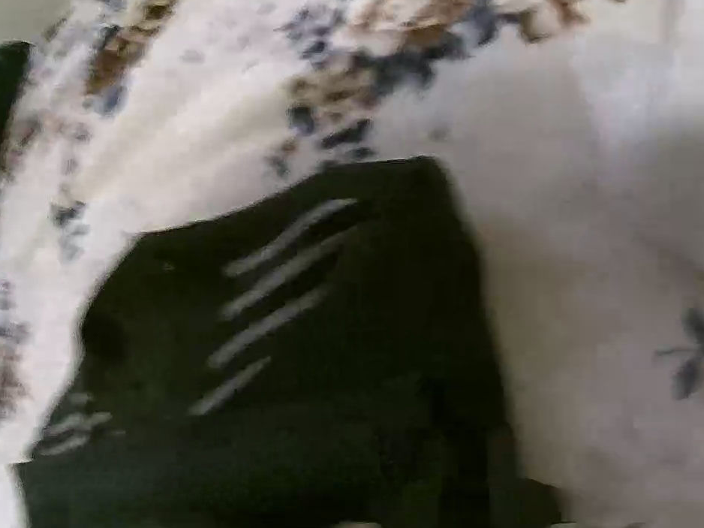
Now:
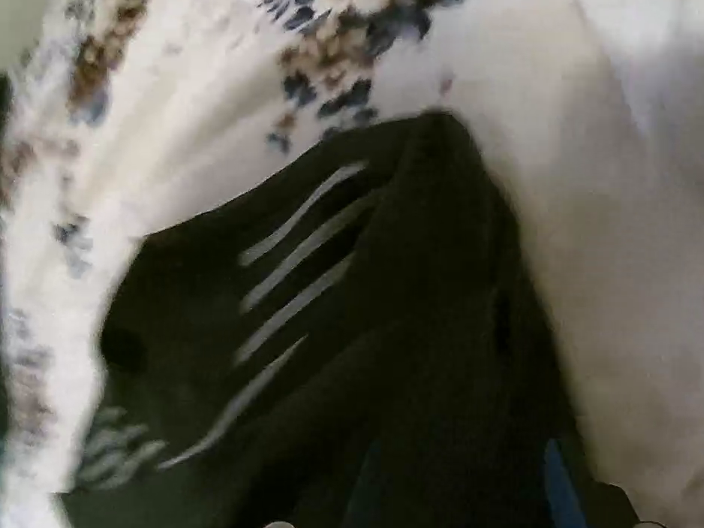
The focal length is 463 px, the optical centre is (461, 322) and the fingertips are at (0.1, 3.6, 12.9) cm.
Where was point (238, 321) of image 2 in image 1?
[215, 328]
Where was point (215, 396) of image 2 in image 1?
[183, 397]
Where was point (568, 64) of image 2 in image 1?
[555, 130]
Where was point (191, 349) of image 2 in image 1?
[168, 349]
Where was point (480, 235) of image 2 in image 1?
[448, 281]
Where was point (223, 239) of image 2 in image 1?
[213, 249]
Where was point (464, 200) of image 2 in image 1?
[438, 246]
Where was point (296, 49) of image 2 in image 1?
[306, 79]
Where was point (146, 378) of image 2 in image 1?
[120, 370]
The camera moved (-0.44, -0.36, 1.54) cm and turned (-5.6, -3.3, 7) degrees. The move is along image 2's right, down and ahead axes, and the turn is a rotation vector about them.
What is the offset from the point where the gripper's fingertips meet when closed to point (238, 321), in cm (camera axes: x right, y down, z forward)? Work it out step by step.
Same point in image 1: (215, 328)
Lens distortion: too large to triangulate
Depth ≈ 24.6 cm
Right of the camera ≈ -12.9 cm
Down from the camera ≈ 0.0 cm
Offset = (right, down, depth) − fingertips = (-12.9, 0.0, 24.6) − (0.1, 3.6, 12.9) = (-13.0, -3.6, 11.7) cm
Between the fingers? no
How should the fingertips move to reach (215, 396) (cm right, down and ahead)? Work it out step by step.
Same point in image 1: (183, 397)
Lens distortion: too large to triangulate
Depth ≈ 25.0 cm
Right of the camera ≈ -14.9 cm
Down from the camera ≈ 4.5 cm
Offset = (right, down, depth) − fingertips = (-14.9, 4.5, 25.0) − (0.1, 3.6, 12.9) = (-15.0, 0.9, 12.1) cm
Between the fingers? no
